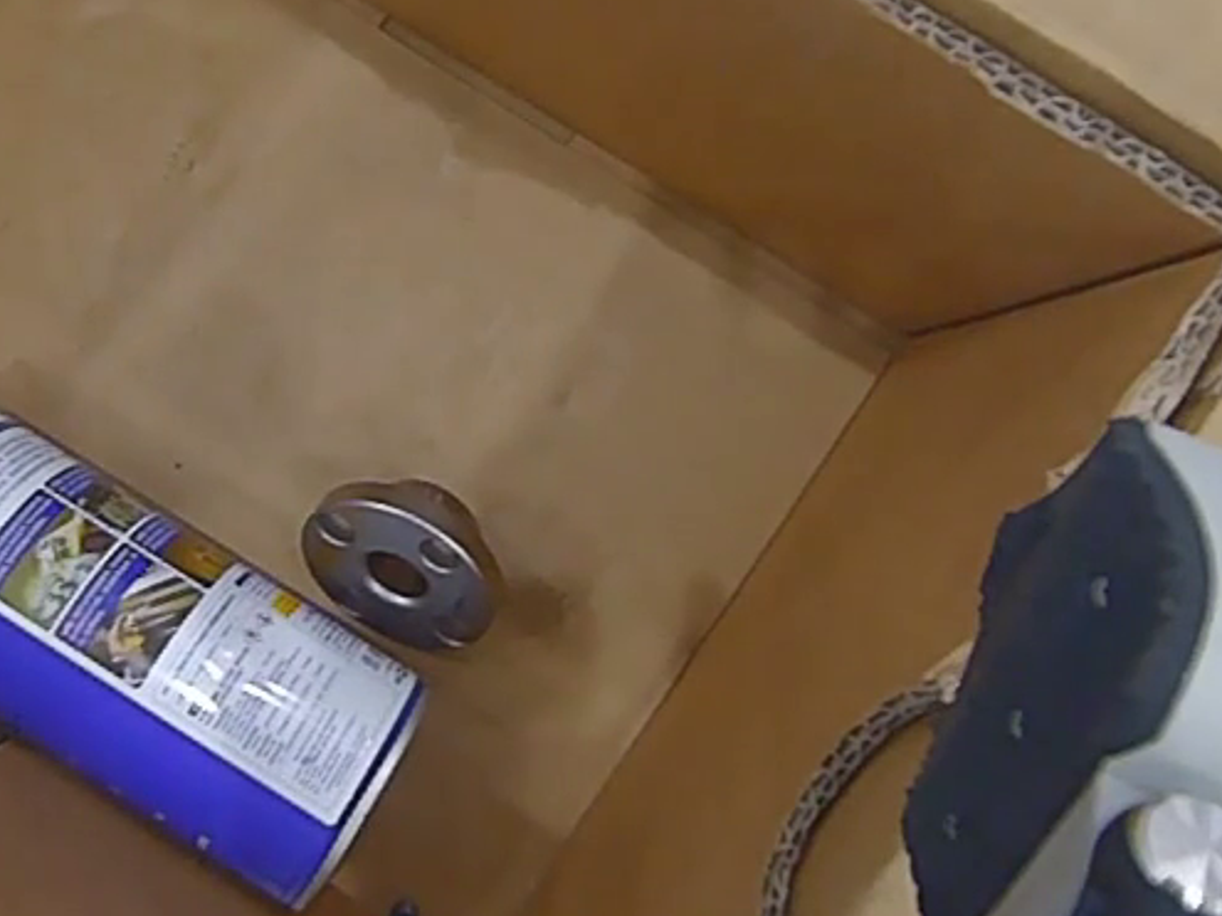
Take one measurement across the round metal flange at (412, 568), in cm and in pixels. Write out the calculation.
True size ≈ 5.6 cm
Edges: (333, 489), (480, 636)
Size in pixels = √((480 − 333)² + (636 − 489)²) = 208 px
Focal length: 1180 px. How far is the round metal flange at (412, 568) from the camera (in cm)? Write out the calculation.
Depth = focal length × true size / size in pixels = 1180 × 5.6 / 208 = 31.8 cm
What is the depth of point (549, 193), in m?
0.34
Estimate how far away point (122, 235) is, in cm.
34.8
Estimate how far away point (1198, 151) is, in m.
0.18
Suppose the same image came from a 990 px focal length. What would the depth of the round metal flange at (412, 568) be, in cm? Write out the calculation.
Depth = focal length × true size / size in pixels = 990 × 5.6 / 208 = 26.7 cm
